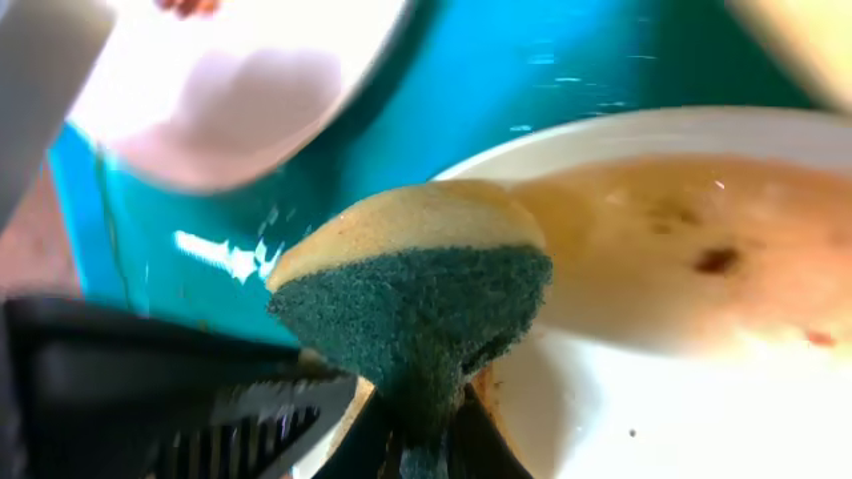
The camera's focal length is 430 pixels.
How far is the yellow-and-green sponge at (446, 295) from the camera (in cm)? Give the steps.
Real size ≈ 4.1 cm
Opposite edges: (352, 373), (535, 223)
Apparent size = √((535 - 352)² + (373 - 223)²) = 237 px
Distance from the camera = focal length × real size / apparent size = 430 × 4.1 / 237 = 7.4 cm
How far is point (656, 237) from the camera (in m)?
0.089
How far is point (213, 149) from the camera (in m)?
0.147
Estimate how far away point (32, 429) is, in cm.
6.3
